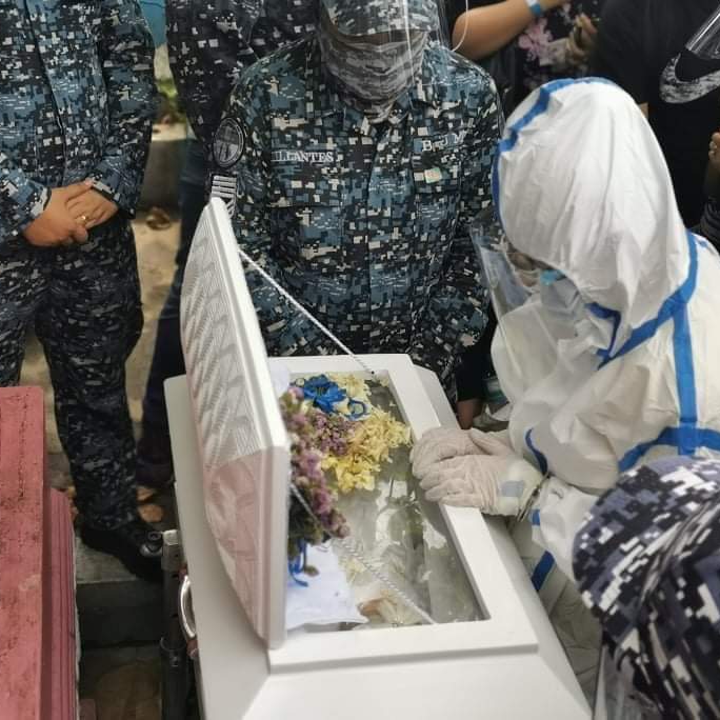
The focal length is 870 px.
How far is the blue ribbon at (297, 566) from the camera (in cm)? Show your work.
Opposite edges: (298, 541), (298, 585)
Actual span ≈ 5.3 cm
Span in pixels = 585 − 541 = 44 px
Distance = focal length × actual span / span in pixels = 870 × 5.3 / 44 = 104.8 cm
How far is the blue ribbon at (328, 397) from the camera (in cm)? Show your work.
Opposite edges: (295, 386), (369, 388)
Actual span ≈ 11.8 cm
Span in pixels = √((369 − 295)² + (388 − 386)²) = 74 px
Distance = focal length × actual span / span in pixels = 870 × 11.8 / 74 = 138.7 cm
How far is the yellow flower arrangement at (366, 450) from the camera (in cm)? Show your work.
Opposite edges: (397, 418), (334, 490)
Actual span ≈ 14.4 cm
Span in pixels = √((397 − 334)² + (490 − 418)²) = 96 px
Distance = focal length × actual span / span in pixels = 870 × 14.4 / 96 = 130.5 cm
